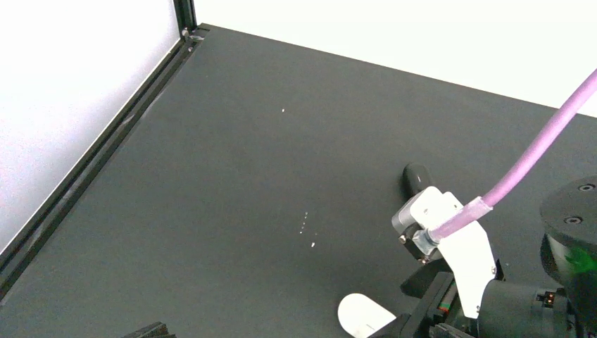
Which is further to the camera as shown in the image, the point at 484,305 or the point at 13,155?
the point at 13,155

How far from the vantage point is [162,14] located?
0.544 metres

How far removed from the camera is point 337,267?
13.62 inches

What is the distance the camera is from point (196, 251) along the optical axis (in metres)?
0.336

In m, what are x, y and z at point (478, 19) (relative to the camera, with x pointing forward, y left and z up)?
(0.513, -0.300, 0.258)

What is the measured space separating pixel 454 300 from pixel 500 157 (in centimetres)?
38.4

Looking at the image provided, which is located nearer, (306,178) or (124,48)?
(306,178)

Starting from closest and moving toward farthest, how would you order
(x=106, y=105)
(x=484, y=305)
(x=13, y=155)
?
(x=484, y=305) < (x=13, y=155) < (x=106, y=105)

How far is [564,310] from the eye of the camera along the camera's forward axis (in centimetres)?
15.2

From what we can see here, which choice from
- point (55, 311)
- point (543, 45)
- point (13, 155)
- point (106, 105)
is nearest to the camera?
point (55, 311)

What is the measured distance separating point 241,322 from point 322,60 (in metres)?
0.470

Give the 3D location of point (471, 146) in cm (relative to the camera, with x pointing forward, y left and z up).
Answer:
(49.4, -27.6, 4.1)

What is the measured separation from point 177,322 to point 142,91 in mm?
376

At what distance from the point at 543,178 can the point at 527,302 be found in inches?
15.89

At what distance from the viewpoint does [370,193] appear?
0.413 metres

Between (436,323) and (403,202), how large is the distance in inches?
9.38

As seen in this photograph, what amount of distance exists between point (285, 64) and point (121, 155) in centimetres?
31.6

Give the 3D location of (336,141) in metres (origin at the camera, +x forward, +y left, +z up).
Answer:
(0.461, -0.053, 0.045)

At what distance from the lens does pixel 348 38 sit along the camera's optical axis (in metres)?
0.583

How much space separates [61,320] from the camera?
28.1 cm

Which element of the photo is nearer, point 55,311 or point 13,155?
point 55,311

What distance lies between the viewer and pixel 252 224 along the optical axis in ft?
1.194

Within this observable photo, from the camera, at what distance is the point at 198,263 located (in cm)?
32.9
